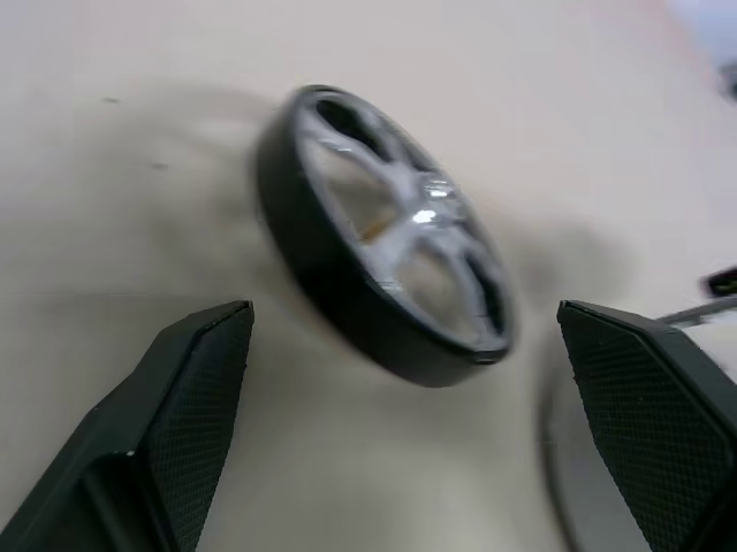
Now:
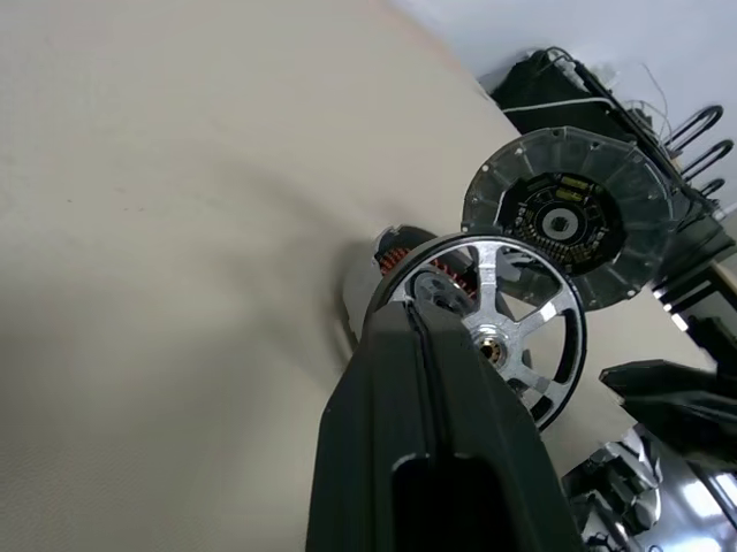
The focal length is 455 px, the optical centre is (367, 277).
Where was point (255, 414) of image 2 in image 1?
out of view
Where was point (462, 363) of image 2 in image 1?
on the gripper
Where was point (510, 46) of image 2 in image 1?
out of view
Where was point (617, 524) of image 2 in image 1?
out of view
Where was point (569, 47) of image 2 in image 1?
out of view
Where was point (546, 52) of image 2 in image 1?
out of view
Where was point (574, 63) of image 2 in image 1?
out of view
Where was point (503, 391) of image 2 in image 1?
on the gripper
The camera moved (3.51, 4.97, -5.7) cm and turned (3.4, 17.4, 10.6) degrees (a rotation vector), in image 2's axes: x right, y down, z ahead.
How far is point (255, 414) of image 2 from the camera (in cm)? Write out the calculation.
In image 1: out of view, so can't triangulate
Depth by eye: about 14.4 cm
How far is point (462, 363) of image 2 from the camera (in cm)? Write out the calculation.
In image 1: it moves with the camera, so can't triangulate
Depth by eye: about 6.9 cm
